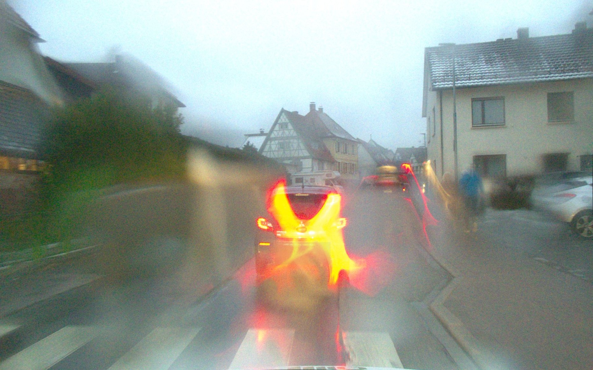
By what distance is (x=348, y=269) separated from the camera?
25.1 ft

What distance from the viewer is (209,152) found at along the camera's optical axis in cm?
2174

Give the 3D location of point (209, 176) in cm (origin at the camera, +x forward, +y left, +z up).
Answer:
(2216, 408, 22)

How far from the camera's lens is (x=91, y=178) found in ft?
51.3

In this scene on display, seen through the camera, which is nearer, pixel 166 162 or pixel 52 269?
pixel 52 269

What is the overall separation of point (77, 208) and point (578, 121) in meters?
22.1

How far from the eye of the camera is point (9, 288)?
758 cm

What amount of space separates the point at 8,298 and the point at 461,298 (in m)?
6.19

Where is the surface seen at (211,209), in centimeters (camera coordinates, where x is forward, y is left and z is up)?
(2277, 409, -120)

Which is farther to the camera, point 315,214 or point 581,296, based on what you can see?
point 315,214

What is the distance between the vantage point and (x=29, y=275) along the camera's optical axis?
338 inches

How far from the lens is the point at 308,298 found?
755cm

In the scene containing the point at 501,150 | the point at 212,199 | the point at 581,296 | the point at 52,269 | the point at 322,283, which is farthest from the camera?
the point at 501,150

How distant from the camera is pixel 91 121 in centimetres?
1535

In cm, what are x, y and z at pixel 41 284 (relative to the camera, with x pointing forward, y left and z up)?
(793, 413, -155)

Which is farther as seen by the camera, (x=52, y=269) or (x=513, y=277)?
(x=52, y=269)

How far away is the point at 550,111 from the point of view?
24.2m

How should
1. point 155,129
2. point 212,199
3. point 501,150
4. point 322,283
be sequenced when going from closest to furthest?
point 322,283, point 155,129, point 212,199, point 501,150

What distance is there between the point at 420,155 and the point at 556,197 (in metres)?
42.2

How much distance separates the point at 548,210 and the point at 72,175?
530 inches

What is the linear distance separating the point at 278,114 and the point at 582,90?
149 feet

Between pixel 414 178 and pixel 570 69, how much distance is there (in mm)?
29901

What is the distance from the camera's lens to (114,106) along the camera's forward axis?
56.2ft
